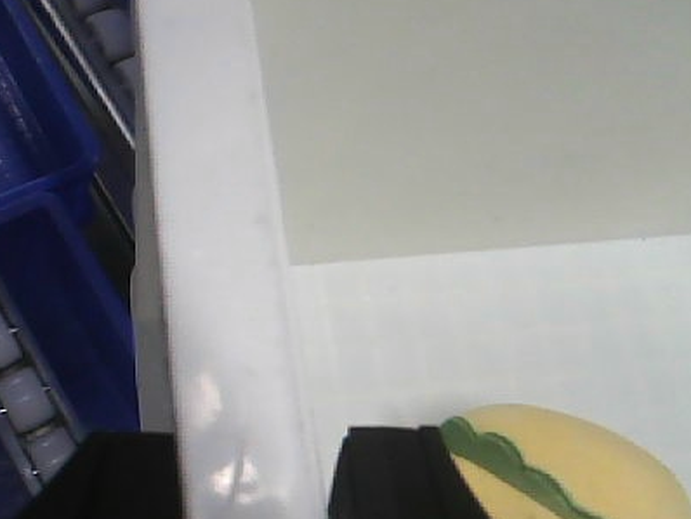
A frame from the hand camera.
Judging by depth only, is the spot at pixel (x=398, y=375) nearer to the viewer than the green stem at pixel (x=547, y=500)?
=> No.
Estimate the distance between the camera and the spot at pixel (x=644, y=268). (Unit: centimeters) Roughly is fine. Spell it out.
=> Thirty-nine centimetres.
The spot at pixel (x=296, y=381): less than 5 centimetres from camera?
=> No.
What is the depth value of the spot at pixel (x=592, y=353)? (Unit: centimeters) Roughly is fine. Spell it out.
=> Thirty-six centimetres.
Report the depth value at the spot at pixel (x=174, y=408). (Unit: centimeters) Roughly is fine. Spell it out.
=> Nine centimetres.
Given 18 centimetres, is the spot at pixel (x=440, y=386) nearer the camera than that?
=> No.
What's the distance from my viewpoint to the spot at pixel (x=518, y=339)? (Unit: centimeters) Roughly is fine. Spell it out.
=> Thirty-six centimetres.
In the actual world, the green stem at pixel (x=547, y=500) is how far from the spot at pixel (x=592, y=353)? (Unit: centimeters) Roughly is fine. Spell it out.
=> Ten centimetres.
